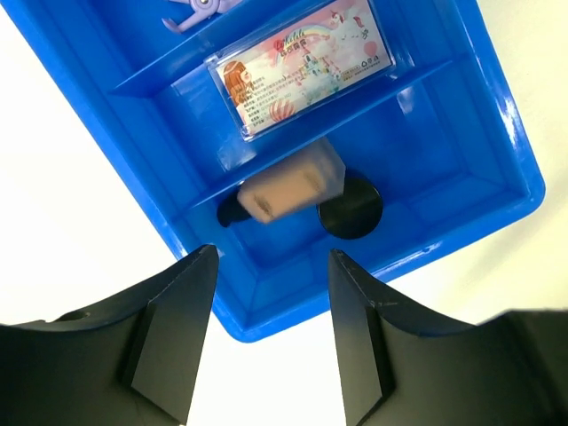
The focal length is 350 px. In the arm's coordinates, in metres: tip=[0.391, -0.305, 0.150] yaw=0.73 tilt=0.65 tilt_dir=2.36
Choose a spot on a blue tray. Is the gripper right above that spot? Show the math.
Blue tray: pixel (497, 124)
Spot straight below the gripper: (282, 209)
Offset right in the image ≈ 0.113 m
Offset up in the image ≈ 0.056 m
Image right, in the arm's axes = (cos(yaw), sin(yaw)) = (cos(0.73), sin(0.73)) = (0.745, 0.667)
Image up, in the arm's axes = (-sin(yaw), cos(yaw)) = (-0.667, 0.745)
Move = offset right × image right + offset up × image up = 0.113 × (0.745, 0.667) + 0.056 × (-0.667, 0.745) = (0.047, 0.117) m
Goal = tip + move = (0.391, -0.305) + (0.047, 0.117) = (0.438, -0.188) m
Distance to move = √(0.047² + 0.117²) = 0.126 m
Lined up (within 0.02 m)? 0.126 ≥ 0.02, so no
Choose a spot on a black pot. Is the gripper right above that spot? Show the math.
Black pot: pixel (351, 206)
Spot straight below the gripper: (282, 209)
Offset right in the image ≈ 0.047 m
Offset up in the image ≈ 0.001 m
Image right, in the arm's axes = (cos(yaw), sin(yaw)) = (cos(0.73), sin(0.73)) = (0.745, 0.667)
Image up, in the arm's axes = (-sin(yaw), cos(yaw)) = (-0.667, 0.745)
Move = offset right × image right + offset up × image up = 0.047 × (0.745, 0.667) + 0.001 × (-0.667, 0.745) = (0.034, 0.032) m
Goal = tip + move = (0.391, -0.305) + (0.034, 0.032) = (0.425, -0.273) m
Distance to move = √(0.034² + 0.032²) = 0.047 m
Lined up (within 0.02 m)? 0.047 ≥ 0.02, so no
